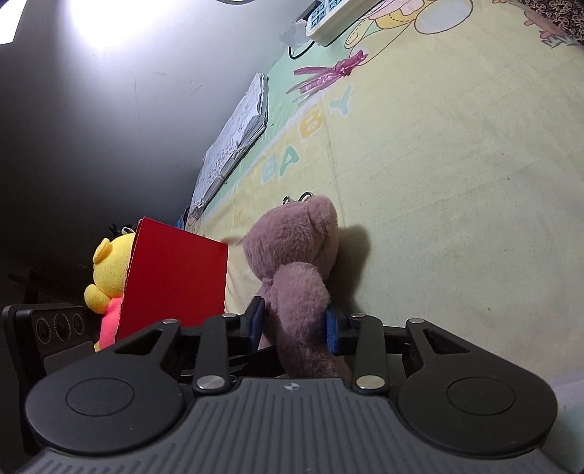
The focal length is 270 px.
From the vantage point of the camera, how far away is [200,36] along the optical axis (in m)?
0.427

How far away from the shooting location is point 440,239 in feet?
0.426

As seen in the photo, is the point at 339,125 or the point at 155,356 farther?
the point at 339,125

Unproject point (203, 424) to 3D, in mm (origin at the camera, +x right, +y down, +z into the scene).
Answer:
(-18, 37, 42)

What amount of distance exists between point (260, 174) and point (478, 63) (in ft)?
0.968

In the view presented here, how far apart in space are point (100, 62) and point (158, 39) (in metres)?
0.173

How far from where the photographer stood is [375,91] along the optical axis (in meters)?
0.207

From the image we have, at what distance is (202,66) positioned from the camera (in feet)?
1.632

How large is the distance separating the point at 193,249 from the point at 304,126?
211 millimetres

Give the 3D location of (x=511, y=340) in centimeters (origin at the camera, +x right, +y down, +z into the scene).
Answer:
(9.4, 4.4, 8.3)

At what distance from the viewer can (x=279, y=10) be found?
38.9 cm

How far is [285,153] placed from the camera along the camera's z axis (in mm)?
316

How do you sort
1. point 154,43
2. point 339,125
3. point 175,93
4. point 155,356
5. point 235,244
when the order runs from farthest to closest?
point 175,93, point 154,43, point 235,244, point 339,125, point 155,356

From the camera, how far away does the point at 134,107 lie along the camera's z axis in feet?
1.853

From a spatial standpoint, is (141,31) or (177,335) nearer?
(177,335)

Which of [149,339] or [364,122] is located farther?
[364,122]

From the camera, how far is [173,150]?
0.721 metres

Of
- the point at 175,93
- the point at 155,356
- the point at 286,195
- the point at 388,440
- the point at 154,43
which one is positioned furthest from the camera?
the point at 175,93

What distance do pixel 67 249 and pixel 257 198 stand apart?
1.747m

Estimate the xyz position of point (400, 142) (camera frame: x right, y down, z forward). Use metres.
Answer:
(0.074, -0.066, 0.171)

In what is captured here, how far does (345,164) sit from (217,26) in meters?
0.460

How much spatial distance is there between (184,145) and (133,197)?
37.8cm

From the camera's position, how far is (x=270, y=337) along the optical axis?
0.398ft
